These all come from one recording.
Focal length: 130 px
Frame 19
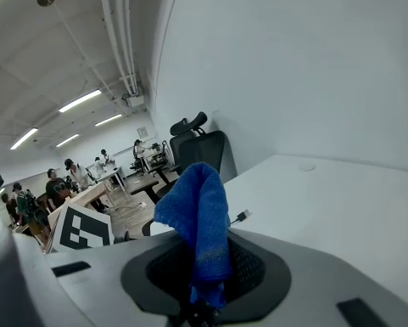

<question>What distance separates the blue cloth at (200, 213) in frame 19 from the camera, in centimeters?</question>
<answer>9.5 cm</answer>
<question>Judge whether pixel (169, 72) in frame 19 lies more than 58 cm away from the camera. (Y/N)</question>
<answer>Y</answer>
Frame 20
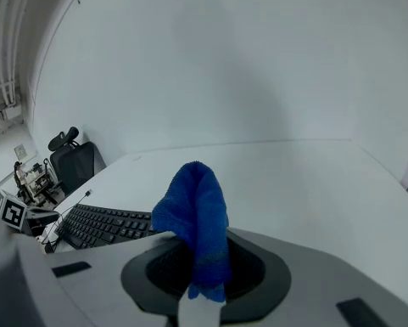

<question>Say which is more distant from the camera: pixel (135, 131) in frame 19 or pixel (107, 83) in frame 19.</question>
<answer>pixel (135, 131) in frame 19</answer>
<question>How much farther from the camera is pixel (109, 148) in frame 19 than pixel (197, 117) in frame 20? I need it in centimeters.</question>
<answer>386.8 cm</answer>
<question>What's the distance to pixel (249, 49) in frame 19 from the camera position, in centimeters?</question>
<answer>42.4 cm</answer>
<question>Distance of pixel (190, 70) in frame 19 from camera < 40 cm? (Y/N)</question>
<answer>N</answer>
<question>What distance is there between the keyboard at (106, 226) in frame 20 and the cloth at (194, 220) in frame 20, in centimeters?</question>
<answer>26.4 cm</answer>
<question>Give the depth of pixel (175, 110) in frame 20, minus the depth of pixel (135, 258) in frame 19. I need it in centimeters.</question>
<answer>46.3 cm</answer>
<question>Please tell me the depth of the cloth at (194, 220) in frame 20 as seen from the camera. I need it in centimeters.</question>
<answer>9.3 cm</answer>
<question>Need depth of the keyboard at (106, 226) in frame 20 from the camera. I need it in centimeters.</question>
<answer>22.9 cm</answer>
